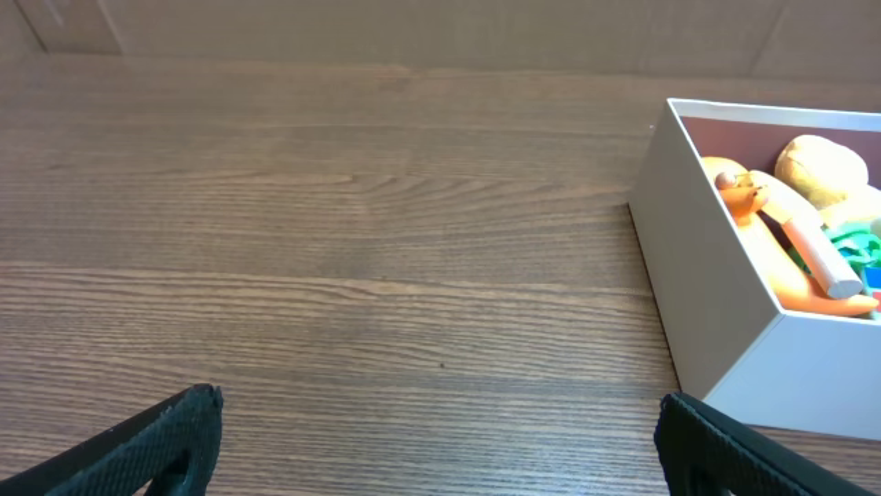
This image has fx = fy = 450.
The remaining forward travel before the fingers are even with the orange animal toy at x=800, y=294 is 13.1 cm.
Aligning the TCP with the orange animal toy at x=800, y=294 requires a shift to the right.
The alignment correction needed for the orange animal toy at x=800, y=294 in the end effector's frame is 19.1 cm right and 5.3 cm down.
